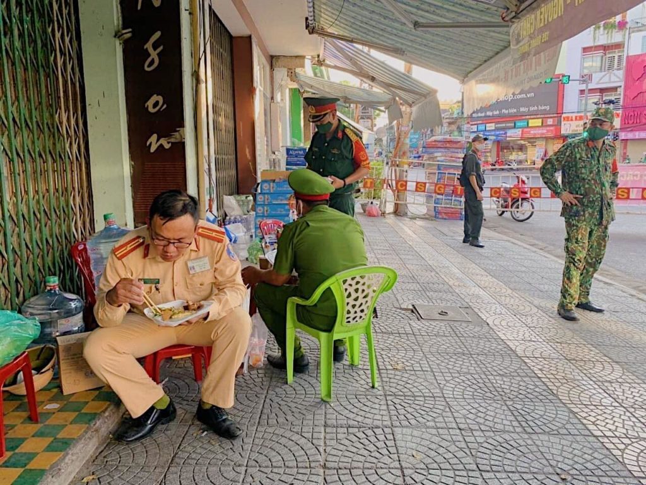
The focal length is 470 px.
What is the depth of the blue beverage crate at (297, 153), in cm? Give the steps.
Opposite edges: (285, 152), (306, 152)
True size ≈ 34.5 cm
Size in pixels = 306 - 285 = 21 px
Depth = focal length × true size / size in pixels = 470 × 34.5 / 21 = 772.1 cm
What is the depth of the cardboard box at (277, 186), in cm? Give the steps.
Opposite edges: (259, 188), (290, 188)
True size ≈ 37.5 cm
Size in pixels = 290 - 259 = 31 px
Depth = focal length × true size / size in pixels = 470 × 37.5 / 31 = 568.5 cm
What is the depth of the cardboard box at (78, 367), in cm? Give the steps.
Opposite edges: (71, 334), (84, 391)
True size ≈ 32.7 cm
Size in pixels = √((84 - 71)² + (391 - 334)²) = 58 px
Depth = focal length × true size / size in pixels = 470 × 32.7 / 58 = 265.0 cm
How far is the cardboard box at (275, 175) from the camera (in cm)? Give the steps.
Opposite edges: (260, 174), (288, 174)
True size ≈ 34.0 cm
Size in pixels = 288 - 260 = 28 px
Depth = focal length × true size / size in pixels = 470 × 34.0 / 28 = 570.7 cm
